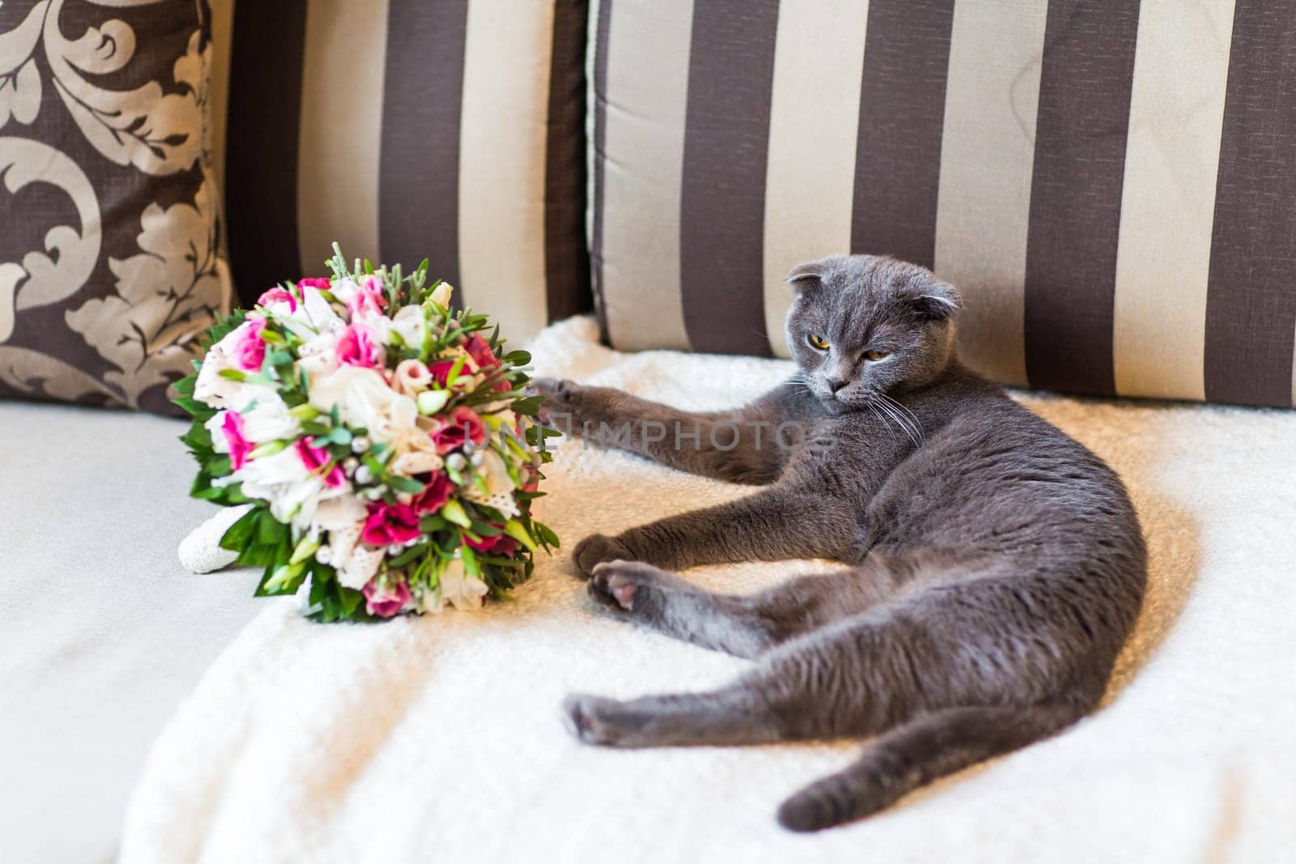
the wedding bouquet seen at (x=368, y=446) how wide
I need it in mm.
=> 240 millimeters
Nearer to camera: the wedding bouquet seen at (x=368, y=446), or the grey cat seen at (x=914, y=530)?
=> the wedding bouquet
